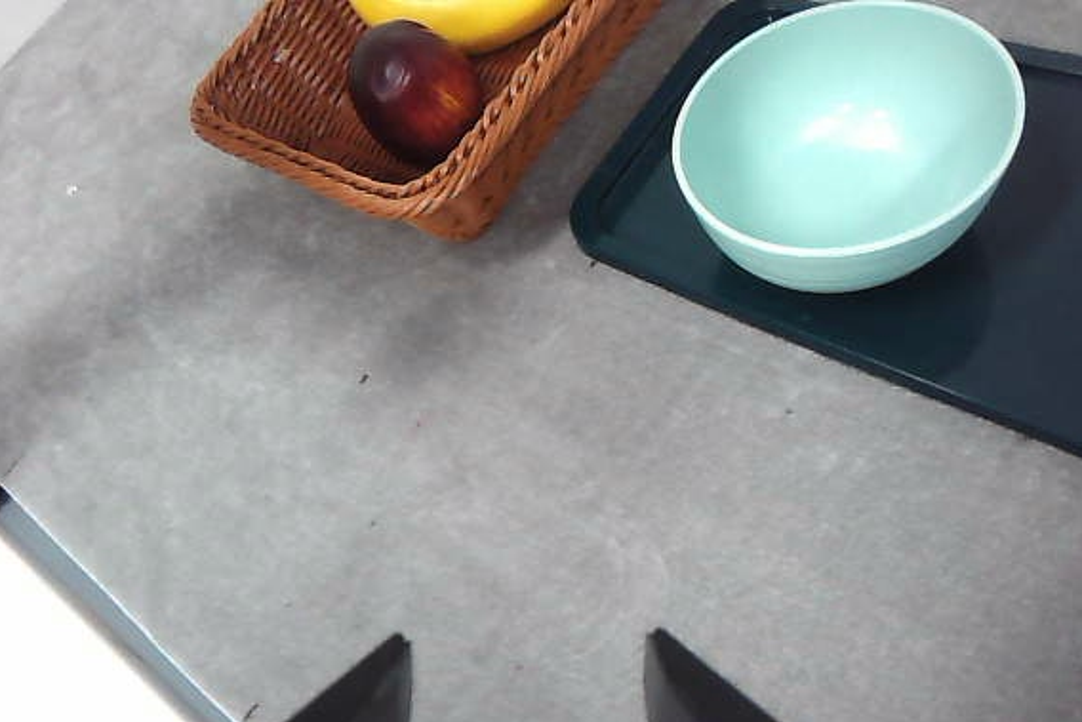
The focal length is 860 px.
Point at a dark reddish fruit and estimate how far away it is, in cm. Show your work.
Location: (414, 86)
Edges: (371, 135), (448, 43)
Apparent size = sqrt((448 - 371)^2 + (135 - 43)^2) = 120 px
Physical size ≈ 5.6 cm
Distance from the camera = focal length * physical size / apparent size = 860 * 5.6 / 120 = 40.1 cm
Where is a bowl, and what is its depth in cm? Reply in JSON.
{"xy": [848, 138], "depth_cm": 36.4}
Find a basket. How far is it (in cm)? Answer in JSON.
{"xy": [269, 103], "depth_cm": 47.0}
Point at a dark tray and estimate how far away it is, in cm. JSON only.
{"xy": [1001, 332], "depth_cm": 31.7}
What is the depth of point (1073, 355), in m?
0.304
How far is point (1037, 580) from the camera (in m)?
0.280
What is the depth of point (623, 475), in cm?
34.4
